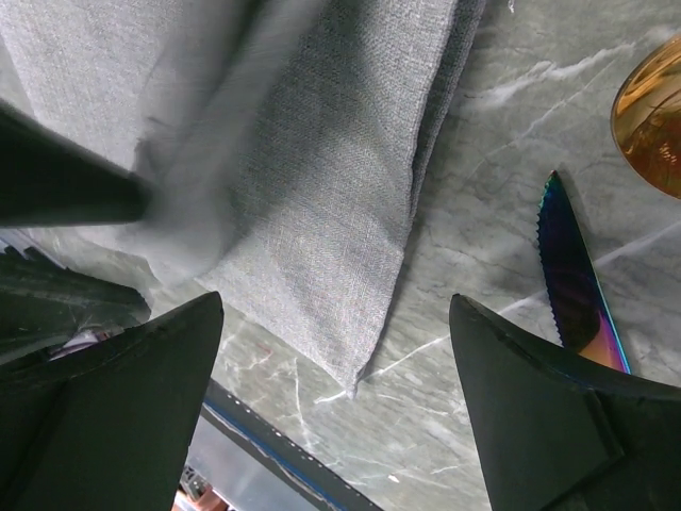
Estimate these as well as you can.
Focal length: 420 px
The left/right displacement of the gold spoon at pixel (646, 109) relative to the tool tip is 2.5 in right.
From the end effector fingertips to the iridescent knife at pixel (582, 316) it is 3.3 in.
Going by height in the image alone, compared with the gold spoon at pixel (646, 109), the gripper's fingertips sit lower.
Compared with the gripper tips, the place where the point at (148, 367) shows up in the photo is lower.
